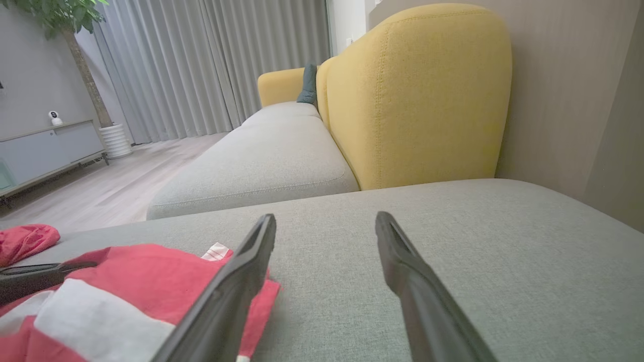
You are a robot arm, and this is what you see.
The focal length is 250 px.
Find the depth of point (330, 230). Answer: ~326 mm
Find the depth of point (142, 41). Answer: ~3115 mm
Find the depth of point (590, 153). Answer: ~389 mm
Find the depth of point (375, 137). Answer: ~543 mm
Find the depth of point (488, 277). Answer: ~231 mm
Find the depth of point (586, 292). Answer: ~203 mm
